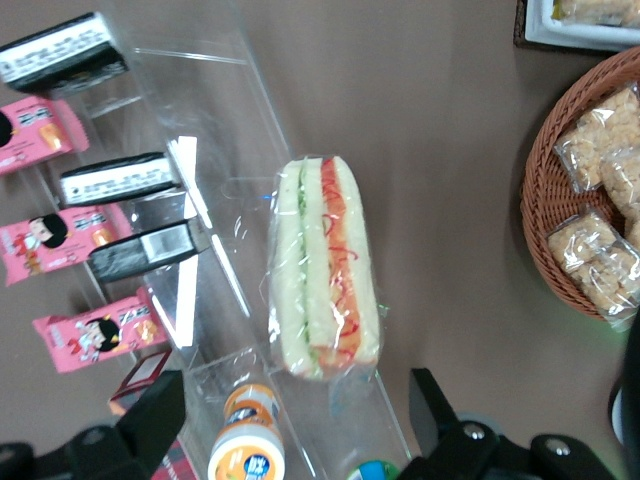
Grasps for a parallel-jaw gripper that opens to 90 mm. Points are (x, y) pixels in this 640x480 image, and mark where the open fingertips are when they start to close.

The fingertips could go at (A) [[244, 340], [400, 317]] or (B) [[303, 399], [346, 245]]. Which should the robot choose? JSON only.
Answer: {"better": "A", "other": "slips"}

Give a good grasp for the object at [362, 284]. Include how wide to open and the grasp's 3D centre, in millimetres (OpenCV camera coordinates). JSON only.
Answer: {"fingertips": [[253, 318], [390, 317]], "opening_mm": 73, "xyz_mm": [-1, 42, 206]}

